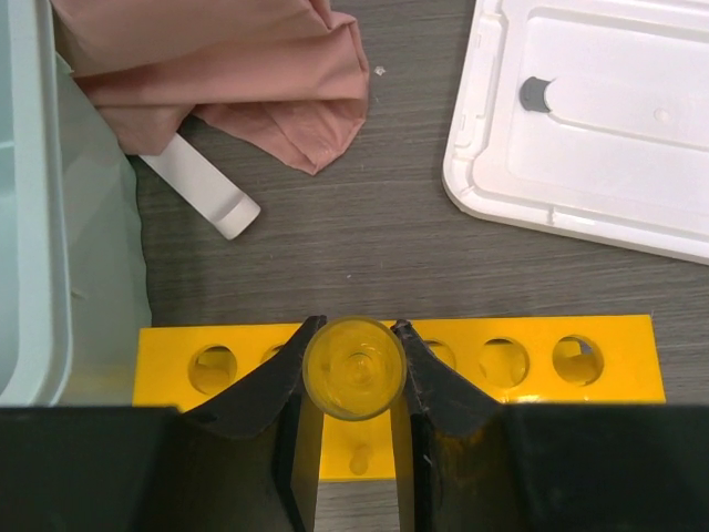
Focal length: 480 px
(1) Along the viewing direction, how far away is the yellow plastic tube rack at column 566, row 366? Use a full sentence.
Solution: The z-distance from the camera to the yellow plastic tube rack at column 566, row 366 is 21.1 cm.
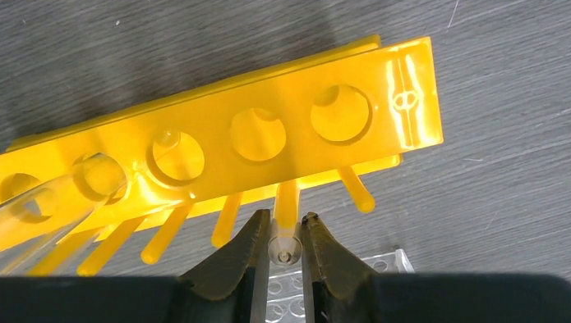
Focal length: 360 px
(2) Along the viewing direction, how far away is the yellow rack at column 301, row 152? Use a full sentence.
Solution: The z-distance from the camera to the yellow rack at column 301, row 152 is 13.2 cm.
